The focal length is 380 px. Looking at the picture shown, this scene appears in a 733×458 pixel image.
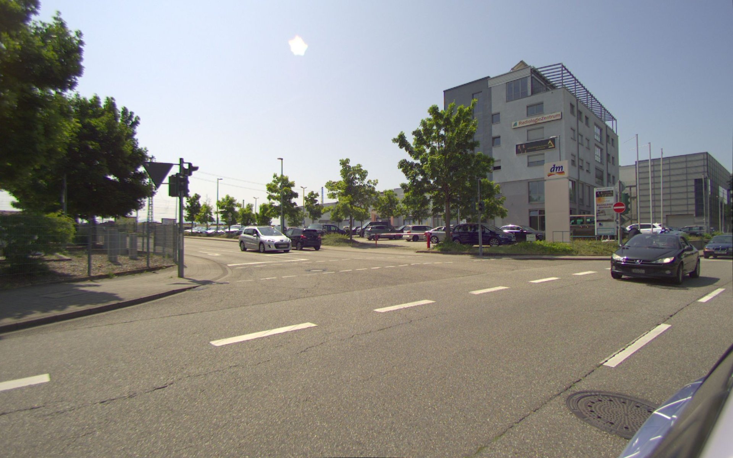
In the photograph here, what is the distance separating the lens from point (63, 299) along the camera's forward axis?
7.01 metres

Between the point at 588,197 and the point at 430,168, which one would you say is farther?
the point at 588,197

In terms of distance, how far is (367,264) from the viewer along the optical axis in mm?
14549

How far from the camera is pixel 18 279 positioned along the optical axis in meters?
8.79

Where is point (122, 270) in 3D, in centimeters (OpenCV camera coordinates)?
(-711, 132, 1127)

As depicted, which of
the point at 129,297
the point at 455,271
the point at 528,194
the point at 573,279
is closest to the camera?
the point at 129,297

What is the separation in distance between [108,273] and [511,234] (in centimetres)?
2036

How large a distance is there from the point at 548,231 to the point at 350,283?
1821 centimetres

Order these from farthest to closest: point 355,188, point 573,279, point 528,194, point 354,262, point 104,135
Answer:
point 528,194 > point 355,188 > point 104,135 > point 354,262 > point 573,279

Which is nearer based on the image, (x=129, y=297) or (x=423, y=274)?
(x=129, y=297)

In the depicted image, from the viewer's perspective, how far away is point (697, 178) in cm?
6863

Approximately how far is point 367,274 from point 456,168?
1264 cm

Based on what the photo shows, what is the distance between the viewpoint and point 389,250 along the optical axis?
79.4 ft

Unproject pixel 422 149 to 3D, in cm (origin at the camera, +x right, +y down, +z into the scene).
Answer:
(392, -463, 2430)

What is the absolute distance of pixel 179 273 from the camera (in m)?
11.3

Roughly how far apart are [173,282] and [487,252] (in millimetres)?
16005

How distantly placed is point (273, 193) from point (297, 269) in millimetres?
25950

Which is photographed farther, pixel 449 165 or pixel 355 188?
pixel 355 188

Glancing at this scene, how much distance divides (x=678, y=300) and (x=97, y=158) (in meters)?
22.8

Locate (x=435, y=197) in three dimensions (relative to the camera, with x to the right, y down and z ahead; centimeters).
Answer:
(498, -178, 2555)

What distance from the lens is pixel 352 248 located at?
26520mm

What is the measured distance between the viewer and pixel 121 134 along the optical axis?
21095mm

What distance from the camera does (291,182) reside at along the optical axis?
37948mm
